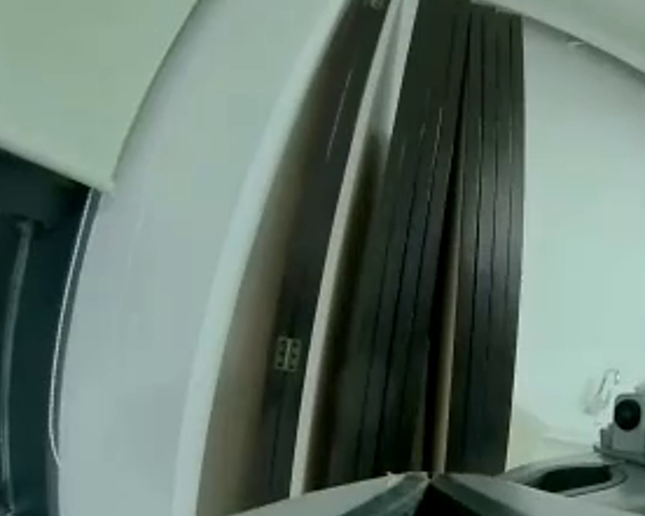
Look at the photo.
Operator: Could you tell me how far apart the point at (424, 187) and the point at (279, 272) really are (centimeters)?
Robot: Approx. 29.8 cm.
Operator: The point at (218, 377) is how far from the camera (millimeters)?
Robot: Approx. 534 mm.
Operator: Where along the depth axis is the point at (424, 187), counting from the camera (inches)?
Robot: Approx. 24.4 in.
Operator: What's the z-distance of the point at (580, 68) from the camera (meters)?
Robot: Approx. 1.540 m.
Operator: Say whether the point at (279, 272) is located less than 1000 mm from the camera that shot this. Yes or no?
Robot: Yes.
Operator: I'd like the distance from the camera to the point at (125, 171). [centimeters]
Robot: Approx. 53.8 cm.
